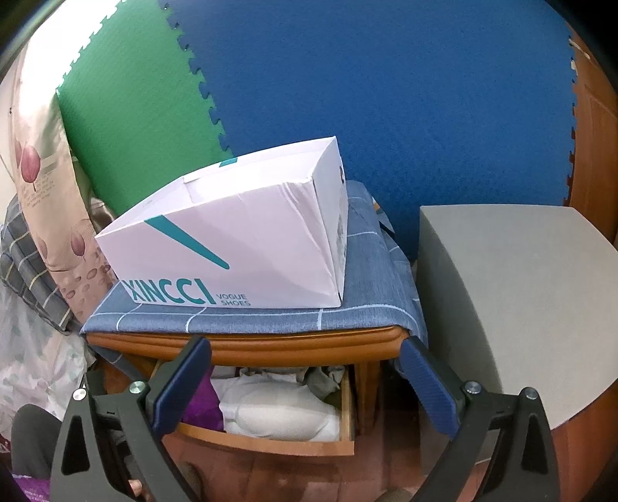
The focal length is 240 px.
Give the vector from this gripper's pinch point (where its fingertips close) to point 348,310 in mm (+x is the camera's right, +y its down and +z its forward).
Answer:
(35, 0, 64)

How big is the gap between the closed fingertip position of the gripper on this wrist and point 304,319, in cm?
6.3

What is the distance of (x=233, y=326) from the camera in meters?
0.198

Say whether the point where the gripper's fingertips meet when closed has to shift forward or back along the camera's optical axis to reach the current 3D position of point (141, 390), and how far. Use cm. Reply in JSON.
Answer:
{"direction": "back", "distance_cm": 6.9}

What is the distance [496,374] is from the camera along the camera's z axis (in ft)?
0.457

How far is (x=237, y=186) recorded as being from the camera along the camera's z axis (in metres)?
0.377

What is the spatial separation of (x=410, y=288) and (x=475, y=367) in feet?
0.643

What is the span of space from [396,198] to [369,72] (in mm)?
298

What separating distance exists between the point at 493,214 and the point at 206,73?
664 mm

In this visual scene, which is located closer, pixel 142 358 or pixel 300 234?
pixel 300 234

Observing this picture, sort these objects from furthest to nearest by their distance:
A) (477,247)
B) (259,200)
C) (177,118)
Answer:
(177,118)
(477,247)
(259,200)

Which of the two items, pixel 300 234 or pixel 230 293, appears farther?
pixel 230 293

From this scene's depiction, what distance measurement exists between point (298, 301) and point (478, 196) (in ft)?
1.762

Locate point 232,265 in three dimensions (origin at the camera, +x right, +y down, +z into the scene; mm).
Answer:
(-59, -1, 189)

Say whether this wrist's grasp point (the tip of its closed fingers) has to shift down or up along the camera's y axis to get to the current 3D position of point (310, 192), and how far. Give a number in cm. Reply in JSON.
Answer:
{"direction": "up", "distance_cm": 8.3}

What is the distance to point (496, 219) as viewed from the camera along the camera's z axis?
0.307 m

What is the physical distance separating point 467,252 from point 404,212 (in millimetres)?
290

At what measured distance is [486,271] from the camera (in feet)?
0.751

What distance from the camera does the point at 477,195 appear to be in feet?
1.485

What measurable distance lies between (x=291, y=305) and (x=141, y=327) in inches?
6.98

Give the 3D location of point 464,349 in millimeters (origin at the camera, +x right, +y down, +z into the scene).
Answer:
(183, 96, 216)

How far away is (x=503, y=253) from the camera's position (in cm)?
24.1

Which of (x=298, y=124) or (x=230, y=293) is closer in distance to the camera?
(x=230, y=293)

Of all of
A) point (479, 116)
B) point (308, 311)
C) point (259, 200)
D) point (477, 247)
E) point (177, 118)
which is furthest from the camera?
point (177, 118)

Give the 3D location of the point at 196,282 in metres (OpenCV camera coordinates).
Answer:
(-0.106, 0.016, 0.215)

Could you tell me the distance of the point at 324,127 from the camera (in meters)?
0.443

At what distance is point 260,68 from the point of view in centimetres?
36.6
